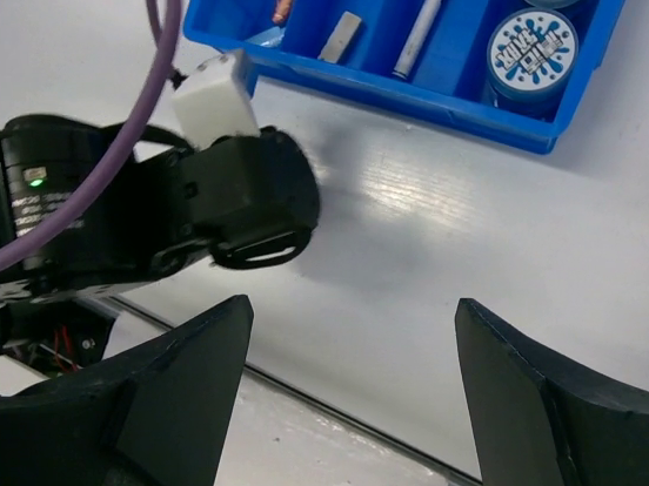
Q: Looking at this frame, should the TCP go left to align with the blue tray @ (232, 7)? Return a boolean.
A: true
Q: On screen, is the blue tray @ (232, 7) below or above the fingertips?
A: above
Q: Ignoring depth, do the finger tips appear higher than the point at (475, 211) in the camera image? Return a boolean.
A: false
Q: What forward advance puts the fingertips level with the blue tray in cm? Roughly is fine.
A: 39 cm
